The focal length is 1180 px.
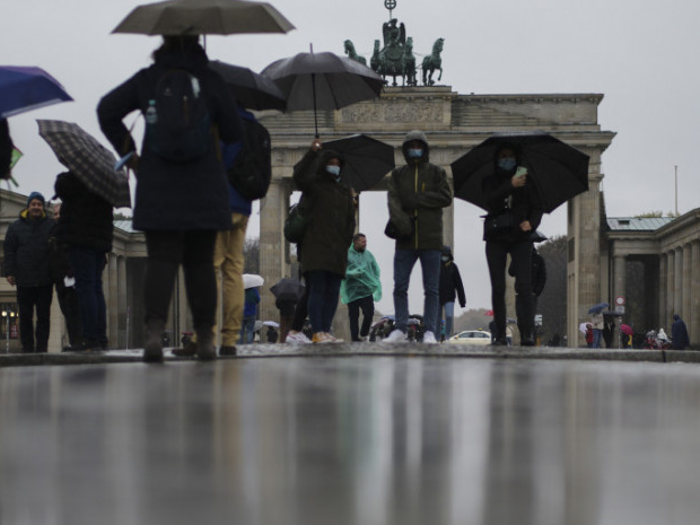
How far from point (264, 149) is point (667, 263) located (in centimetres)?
6814

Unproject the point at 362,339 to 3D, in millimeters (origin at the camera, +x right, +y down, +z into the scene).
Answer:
(192, 1138, 17513)

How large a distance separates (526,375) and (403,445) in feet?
11.4

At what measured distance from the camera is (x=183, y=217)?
7376mm

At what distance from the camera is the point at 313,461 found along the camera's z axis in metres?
3.22

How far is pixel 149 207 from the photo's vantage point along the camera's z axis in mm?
7401

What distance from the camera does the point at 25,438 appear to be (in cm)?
376

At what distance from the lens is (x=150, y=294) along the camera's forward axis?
25.2ft

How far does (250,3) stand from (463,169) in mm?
4252

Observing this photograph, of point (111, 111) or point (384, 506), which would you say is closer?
point (384, 506)

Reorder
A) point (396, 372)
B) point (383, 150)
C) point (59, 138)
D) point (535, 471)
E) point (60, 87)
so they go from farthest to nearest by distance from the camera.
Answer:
point (383, 150) → point (59, 138) → point (60, 87) → point (396, 372) → point (535, 471)

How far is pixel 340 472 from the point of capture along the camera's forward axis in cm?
303

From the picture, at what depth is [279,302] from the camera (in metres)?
18.4

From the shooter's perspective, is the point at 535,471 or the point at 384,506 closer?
the point at 384,506

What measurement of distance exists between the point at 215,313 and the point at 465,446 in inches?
187

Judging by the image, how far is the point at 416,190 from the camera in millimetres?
11423

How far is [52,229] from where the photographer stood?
12.0 metres

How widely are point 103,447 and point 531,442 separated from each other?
4.27ft

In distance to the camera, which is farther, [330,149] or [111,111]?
[330,149]

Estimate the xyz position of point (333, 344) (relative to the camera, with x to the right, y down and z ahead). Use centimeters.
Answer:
(-15, 73, 1049)

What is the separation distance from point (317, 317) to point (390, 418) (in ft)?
21.6

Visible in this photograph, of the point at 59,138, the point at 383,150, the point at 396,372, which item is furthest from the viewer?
the point at 383,150

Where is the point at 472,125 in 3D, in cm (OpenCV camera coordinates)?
(685, -764, 6616)
